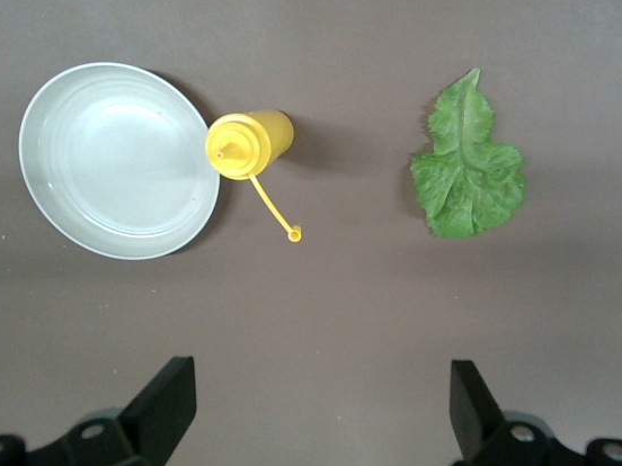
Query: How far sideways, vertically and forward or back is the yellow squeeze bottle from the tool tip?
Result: Left by 6.4 cm, up by 9.1 cm and forward by 14.8 cm.
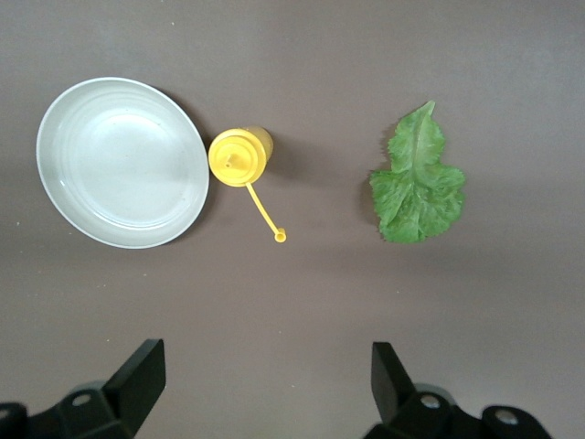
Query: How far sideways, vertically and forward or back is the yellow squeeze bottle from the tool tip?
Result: Left by 3.0 cm, up by 10.0 cm and forward by 12.7 cm.
